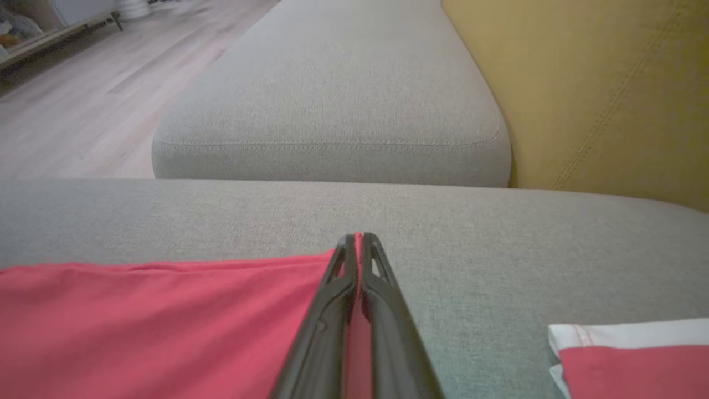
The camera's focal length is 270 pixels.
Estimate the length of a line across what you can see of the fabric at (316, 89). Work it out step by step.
Actual size ≈ 48.9 cm
Opposite edges: (191, 86), (490, 94)
Size in the image = sqrt((490 - 191)^2 + (94 - 86)^2) = 299 px
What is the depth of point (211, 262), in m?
0.18
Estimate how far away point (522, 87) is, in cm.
38.6
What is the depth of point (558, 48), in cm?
31.4
